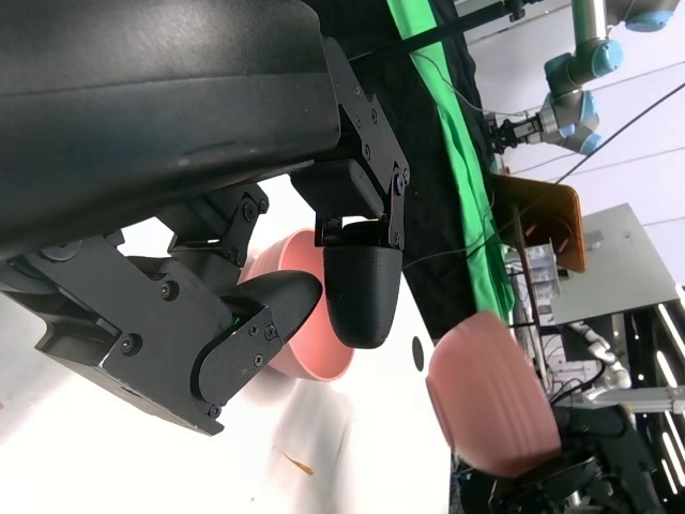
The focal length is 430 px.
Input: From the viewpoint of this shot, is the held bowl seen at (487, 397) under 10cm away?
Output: No.
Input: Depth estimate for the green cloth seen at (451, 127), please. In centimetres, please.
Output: 98.0
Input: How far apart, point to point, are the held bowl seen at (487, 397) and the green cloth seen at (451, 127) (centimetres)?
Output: 82.5
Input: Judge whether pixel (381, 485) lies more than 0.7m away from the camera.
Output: No.
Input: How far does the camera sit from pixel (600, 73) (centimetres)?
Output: 129.6
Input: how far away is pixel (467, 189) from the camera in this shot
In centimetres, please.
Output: 102.7
